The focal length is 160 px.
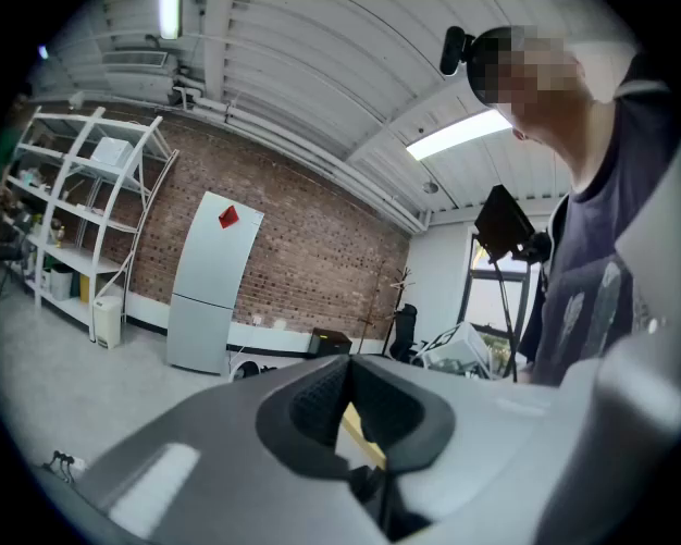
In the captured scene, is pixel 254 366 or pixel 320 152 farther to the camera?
pixel 320 152

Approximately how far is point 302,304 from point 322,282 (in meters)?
0.402

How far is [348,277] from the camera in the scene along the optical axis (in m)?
2.471

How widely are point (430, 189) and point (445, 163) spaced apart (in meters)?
0.454

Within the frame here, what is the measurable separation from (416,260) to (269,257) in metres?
2.495

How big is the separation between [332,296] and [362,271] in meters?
0.645

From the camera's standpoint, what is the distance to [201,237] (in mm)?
1069

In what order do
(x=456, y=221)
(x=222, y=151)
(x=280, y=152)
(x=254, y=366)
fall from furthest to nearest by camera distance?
(x=456, y=221) → (x=280, y=152) → (x=222, y=151) → (x=254, y=366)

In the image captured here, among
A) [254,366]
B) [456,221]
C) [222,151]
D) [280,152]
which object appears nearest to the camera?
[254,366]

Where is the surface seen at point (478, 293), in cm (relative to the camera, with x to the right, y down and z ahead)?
(208.8, 31.4, 202.6)

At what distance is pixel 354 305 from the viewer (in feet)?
8.372

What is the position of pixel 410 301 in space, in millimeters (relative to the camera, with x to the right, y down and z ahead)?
(1253, 528, 2758)

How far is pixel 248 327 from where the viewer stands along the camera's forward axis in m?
1.817

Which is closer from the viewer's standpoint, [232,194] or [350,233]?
[232,194]

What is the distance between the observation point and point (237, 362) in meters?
1.518

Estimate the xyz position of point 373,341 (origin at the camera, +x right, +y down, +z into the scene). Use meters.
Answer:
(0.594, 1.243, 2.791)

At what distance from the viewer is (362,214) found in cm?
252.9

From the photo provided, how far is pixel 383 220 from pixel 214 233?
2.472m

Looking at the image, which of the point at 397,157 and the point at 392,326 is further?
the point at 392,326

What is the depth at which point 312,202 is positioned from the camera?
212.4cm

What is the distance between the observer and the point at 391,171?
2130mm

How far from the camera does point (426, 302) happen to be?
249.0cm

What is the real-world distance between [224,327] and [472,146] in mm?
3019
